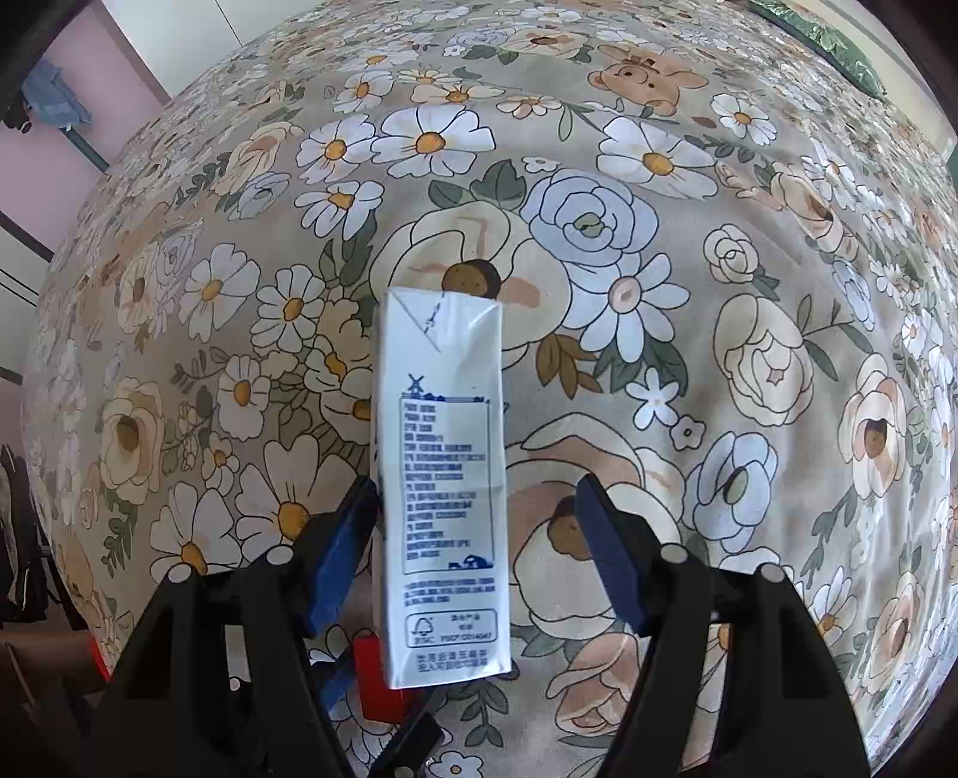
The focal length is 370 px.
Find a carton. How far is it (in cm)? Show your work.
Pixel: (443, 479)
Endpoints: (378, 489), (505, 485)
Apparent size = sqrt((505 - 378)^2 + (489 - 485)^2) = 127 px
Actual size ≈ 3.6 cm
Distance from the camera = focal length * actual size / apparent size = 370 * 3.6 / 127 = 10.5 cm
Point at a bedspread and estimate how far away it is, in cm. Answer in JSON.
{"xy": [718, 179], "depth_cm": 16.0}
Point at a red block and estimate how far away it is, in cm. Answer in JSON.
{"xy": [375, 676], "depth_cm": 10.7}
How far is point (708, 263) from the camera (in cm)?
14.7
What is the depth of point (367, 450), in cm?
14.2
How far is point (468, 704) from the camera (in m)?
0.110
